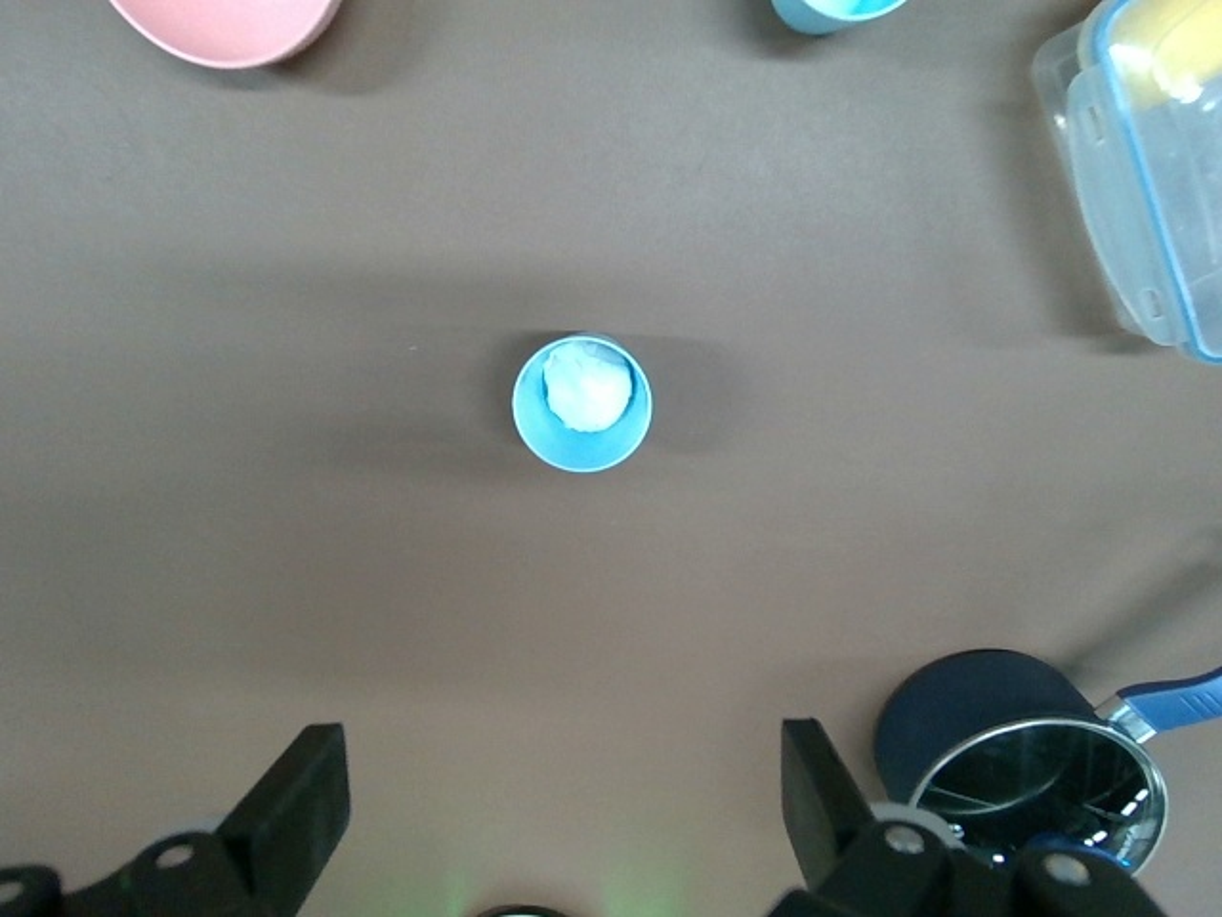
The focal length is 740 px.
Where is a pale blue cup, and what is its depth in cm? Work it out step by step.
Location: (569, 449)
Edges: (534, 355), (631, 453)
Apparent span = √((631 - 534)² + (453 - 355)²) = 138 px
Actual span ≈ 8.4 cm
Depth = focal length × actual span / apparent span = 740 × 8.4 / 138 = 45.0 cm
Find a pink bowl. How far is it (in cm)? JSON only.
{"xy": [214, 33], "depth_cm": 40.2}
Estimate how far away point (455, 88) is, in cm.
42.5
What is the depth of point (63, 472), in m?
0.513
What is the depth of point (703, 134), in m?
0.431
